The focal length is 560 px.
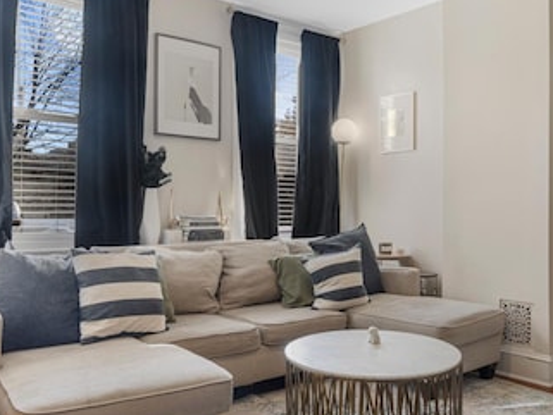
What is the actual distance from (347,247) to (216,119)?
4.73 feet

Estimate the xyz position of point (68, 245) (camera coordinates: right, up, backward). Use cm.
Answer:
(-134, -25, -386)

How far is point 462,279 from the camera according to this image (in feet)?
12.6

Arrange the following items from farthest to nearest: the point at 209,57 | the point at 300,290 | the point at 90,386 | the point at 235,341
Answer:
the point at 209,57 > the point at 300,290 > the point at 235,341 > the point at 90,386

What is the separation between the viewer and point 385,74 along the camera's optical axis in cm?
484

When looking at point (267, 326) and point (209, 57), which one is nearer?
point (267, 326)

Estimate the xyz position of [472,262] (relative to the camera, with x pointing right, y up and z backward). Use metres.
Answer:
(1.37, -0.38, -3.78)

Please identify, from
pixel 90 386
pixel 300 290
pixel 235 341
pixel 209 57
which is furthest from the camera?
pixel 209 57

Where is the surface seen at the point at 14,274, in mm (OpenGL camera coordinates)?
(-1208, -313, -2793)

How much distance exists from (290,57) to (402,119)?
1142 millimetres

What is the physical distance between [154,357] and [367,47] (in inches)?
140

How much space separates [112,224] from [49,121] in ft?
2.55

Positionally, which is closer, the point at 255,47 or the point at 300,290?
the point at 300,290

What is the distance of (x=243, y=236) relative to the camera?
14.9ft

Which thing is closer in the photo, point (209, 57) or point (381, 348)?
point (381, 348)

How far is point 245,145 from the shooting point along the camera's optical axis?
4.50 m

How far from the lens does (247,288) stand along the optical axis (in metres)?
3.75

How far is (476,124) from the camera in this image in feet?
12.3

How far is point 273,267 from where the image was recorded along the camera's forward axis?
3907 mm

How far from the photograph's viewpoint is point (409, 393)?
2.32m

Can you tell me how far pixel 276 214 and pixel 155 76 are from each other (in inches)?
55.2

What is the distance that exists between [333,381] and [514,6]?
2.70 m

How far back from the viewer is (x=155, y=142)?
13.6ft
